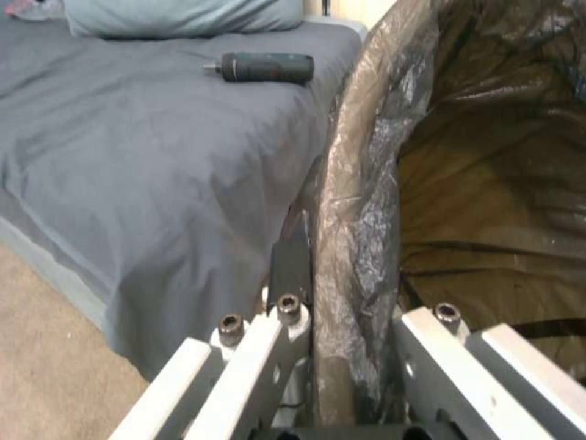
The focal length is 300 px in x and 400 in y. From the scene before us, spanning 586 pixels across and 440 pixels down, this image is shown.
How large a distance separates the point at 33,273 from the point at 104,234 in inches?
20.28

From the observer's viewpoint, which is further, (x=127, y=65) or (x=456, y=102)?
(x=127, y=65)

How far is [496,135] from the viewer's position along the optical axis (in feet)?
0.632

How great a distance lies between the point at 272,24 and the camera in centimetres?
75.8

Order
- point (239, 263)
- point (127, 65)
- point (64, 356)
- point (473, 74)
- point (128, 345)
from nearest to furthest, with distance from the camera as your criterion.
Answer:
point (473, 74)
point (128, 345)
point (239, 263)
point (64, 356)
point (127, 65)

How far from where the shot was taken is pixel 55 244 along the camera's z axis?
1.123 feet

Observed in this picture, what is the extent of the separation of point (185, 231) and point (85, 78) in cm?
44.5

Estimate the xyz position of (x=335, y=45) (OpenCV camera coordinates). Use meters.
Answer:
(0.103, -0.308, 0.687)

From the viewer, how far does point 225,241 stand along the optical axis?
0.377 m

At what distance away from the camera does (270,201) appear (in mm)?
481

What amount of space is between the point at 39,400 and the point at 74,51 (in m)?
0.589

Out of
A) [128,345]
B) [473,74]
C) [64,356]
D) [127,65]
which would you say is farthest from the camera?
[127,65]

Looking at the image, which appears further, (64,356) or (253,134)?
(64,356)

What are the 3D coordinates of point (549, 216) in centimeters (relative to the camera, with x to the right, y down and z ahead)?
(18.5, -0.4, 21.1)

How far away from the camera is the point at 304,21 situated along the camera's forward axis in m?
0.831

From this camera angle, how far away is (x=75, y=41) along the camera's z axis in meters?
0.774

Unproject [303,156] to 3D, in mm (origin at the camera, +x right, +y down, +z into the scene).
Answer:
(24, -92, 549)

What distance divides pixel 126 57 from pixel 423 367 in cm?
77.6

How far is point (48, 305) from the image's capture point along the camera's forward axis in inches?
23.58

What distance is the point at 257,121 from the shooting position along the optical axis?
0.460 metres

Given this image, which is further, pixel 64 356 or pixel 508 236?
pixel 64 356

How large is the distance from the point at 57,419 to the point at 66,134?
12.89 inches
